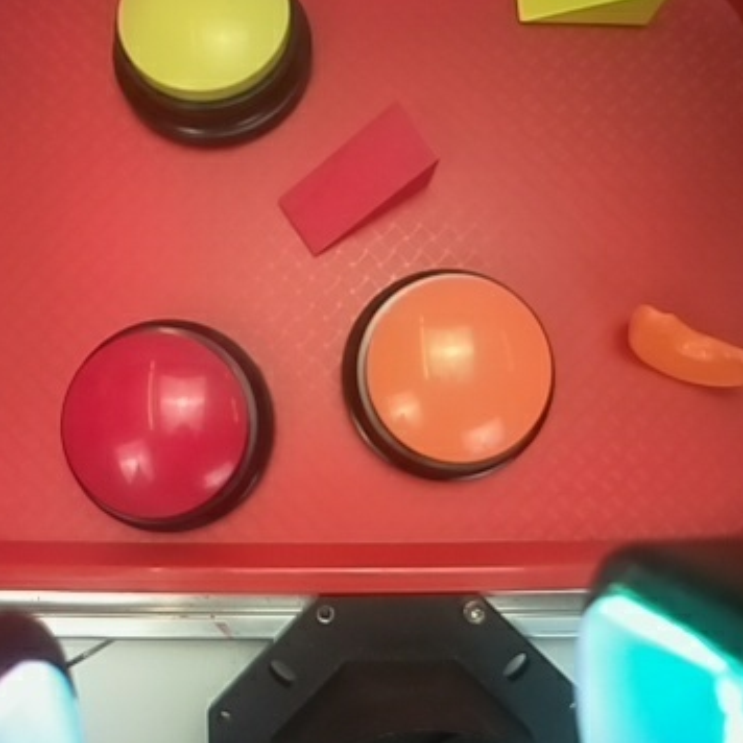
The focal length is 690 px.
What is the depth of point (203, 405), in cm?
26.2
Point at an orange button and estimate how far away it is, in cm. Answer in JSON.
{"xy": [451, 370], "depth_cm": 26.2}
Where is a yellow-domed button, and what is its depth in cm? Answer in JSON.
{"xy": [211, 32], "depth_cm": 27.4}
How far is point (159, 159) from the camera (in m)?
0.304
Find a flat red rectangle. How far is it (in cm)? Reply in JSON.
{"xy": [357, 180], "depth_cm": 28.9}
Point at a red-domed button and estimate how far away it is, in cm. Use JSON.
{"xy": [157, 422], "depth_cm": 26.0}
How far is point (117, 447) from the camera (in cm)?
26.1
